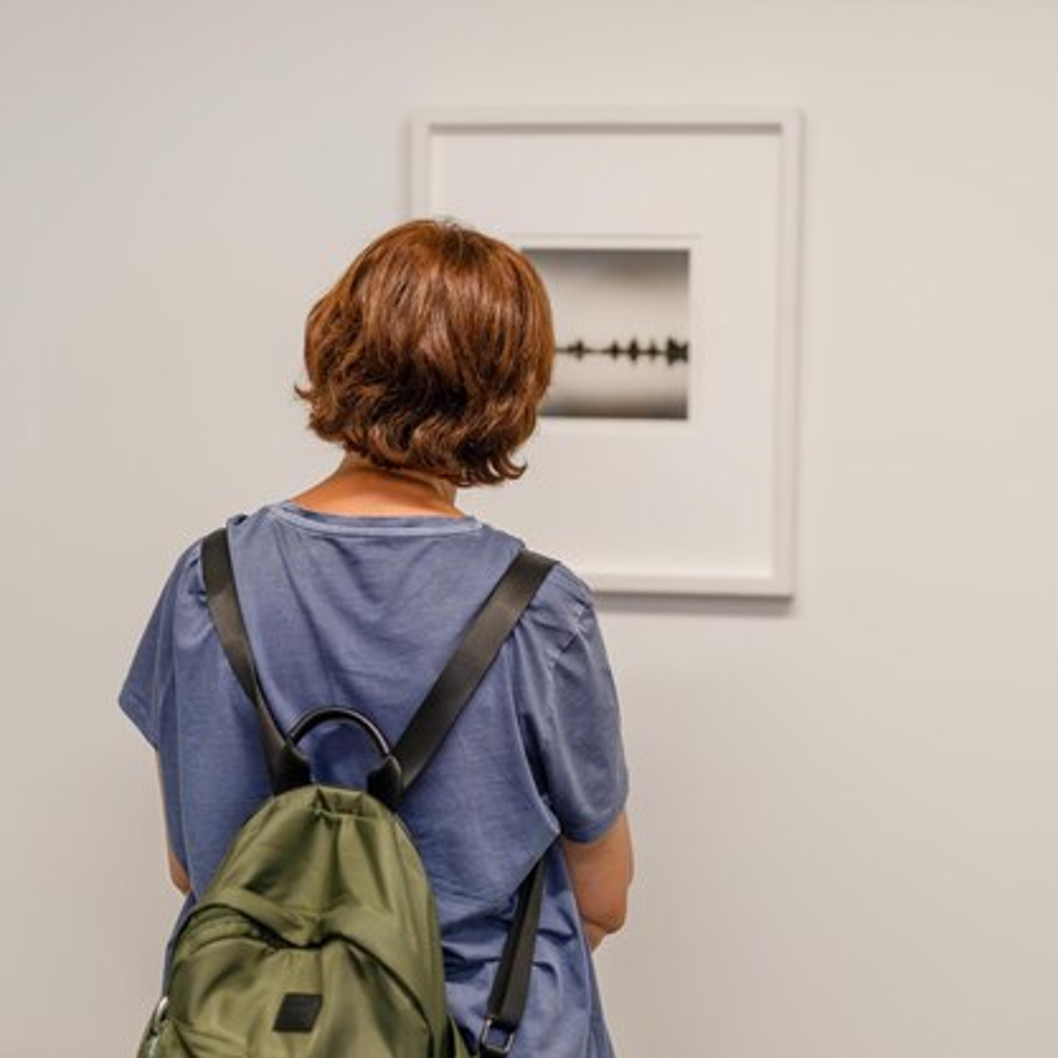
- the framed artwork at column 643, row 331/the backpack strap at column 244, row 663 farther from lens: The framed artwork.
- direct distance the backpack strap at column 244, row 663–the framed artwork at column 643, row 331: 3 ft.
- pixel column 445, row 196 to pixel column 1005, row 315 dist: 2 ft.
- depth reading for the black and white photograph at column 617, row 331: 9 ft.
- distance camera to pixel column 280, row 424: 9 ft.
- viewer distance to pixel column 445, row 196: 9 ft.
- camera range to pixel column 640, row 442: 9 ft.
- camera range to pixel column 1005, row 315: 9 ft.
